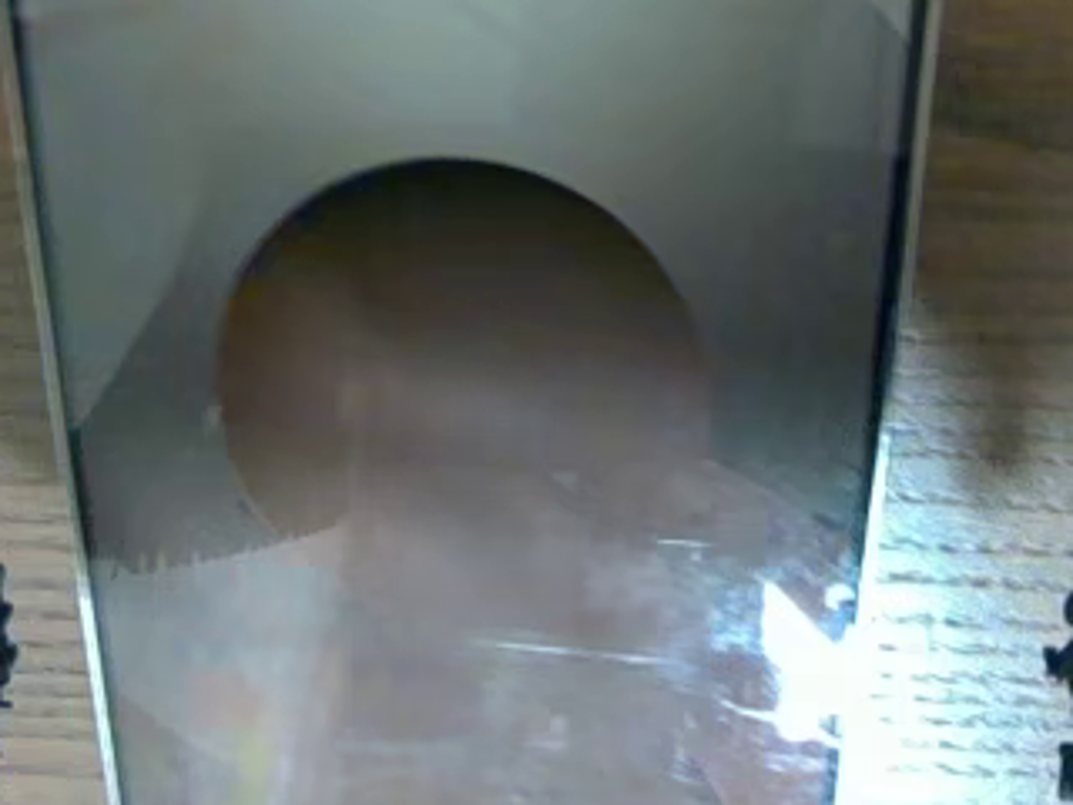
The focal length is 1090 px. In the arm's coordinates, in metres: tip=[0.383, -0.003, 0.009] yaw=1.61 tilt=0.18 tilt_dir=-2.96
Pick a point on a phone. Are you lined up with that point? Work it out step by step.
Phone: pixel (467, 293)
Going straight down, the gripper lands at: (551, 579)
Gap right in the picture ≈ -0.008 m
Gap up in the picture ≈ 0.029 m
Picture right, in the arm's axes = (cos(yaw), sin(yaw)) = (cos(1.61), sin(1.61)) = (-0.039, 0.999)
Picture up, in the arm's axes = (-sin(yaw), cos(yaw)) = (-0.999, -0.039)
Move = gap right · picture right + gap up · picture up = -0.008 · (-0.039, 0.999) + 0.029 · (-0.999, -0.039) = (-0.029, -0.009) m
Goal = tip + move = (0.383, -0.003) + (-0.029, -0.009) = (0.354, -0.012) m
Length of the move = √((-0.029)² + (-0.009)²) = 0.030 m
Lined up (within 0.02 m)? 0.030 ≥ 0.02, so no
